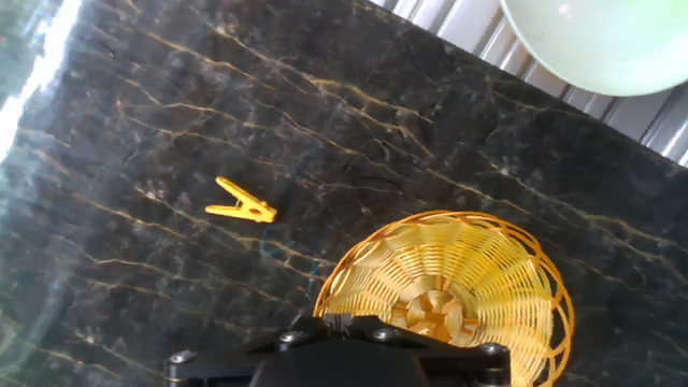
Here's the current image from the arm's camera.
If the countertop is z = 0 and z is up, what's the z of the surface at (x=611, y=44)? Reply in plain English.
Measured up from the countertop, the surface at (x=611, y=44) is at 3.8 centimetres.
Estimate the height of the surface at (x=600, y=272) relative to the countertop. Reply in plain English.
Relative to the countertop, the height of the surface at (x=600, y=272) is 0.0 centimetres.
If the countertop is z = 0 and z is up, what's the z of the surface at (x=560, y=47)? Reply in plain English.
The surface at (x=560, y=47) is 4.7 centimetres above the countertop.
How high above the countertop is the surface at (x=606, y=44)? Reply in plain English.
Relative to the countertop, the height of the surface at (x=606, y=44) is 3.8 centimetres.
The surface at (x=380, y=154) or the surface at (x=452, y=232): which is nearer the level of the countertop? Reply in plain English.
The one that's lower is the surface at (x=380, y=154).
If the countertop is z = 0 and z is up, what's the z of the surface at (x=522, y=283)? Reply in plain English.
The surface at (x=522, y=283) is 1.9 centimetres above the countertop.
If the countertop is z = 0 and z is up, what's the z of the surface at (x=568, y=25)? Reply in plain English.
Relative to the countertop, the height of the surface at (x=568, y=25) is 3.6 centimetres.
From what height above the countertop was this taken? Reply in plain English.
The camera is 39.5 centimetres above the countertop.
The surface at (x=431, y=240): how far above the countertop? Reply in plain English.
The surface at (x=431, y=240) is 2.2 centimetres above the countertop.
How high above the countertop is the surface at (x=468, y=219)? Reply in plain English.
Measured up from the countertop, the surface at (x=468, y=219) is at 2.8 centimetres.
